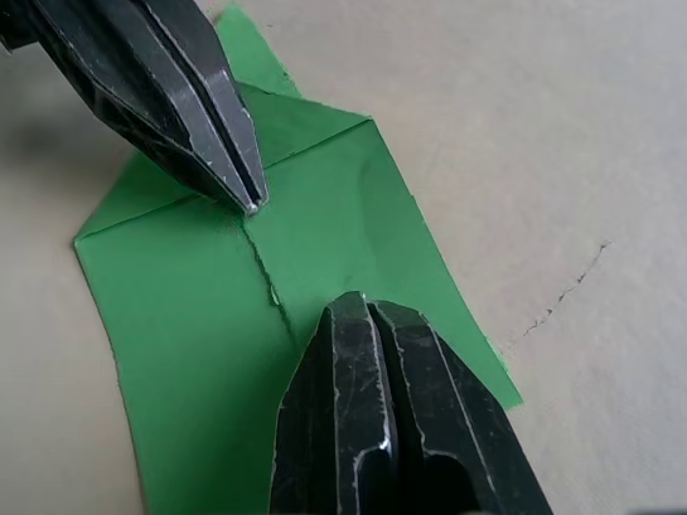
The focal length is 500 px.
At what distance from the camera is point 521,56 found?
0.143m

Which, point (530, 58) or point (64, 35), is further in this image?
point (530, 58)

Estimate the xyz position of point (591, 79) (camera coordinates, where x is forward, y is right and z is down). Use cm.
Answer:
(13.8, 7.0, -5.0)

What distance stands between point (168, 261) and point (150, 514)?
0.171ft

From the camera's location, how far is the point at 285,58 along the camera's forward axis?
0.471 ft

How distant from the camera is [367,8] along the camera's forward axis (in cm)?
15.4

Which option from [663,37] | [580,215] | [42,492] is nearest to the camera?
[42,492]

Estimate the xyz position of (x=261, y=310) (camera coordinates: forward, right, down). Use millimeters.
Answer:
(106, -18, 11)

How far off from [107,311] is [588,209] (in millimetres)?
113

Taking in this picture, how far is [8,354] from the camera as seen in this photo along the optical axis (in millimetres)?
100

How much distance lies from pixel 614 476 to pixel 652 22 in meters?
0.133

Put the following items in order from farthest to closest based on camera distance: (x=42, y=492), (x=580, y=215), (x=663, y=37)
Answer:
(x=663, y=37), (x=580, y=215), (x=42, y=492)

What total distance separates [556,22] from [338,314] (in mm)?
124

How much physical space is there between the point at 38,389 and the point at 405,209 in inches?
3.44

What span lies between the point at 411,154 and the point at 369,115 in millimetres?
17

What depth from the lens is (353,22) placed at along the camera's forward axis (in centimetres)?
15.1

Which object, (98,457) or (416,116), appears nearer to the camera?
(98,457)

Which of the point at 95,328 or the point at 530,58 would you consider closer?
the point at 95,328

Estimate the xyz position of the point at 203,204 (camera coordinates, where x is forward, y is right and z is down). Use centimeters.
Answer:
(12.0, -3.4, -1.3)

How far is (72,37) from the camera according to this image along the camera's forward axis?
9.6 cm

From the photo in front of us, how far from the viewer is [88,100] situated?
106 millimetres

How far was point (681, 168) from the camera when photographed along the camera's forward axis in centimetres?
12.3

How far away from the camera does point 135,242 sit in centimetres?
11.5
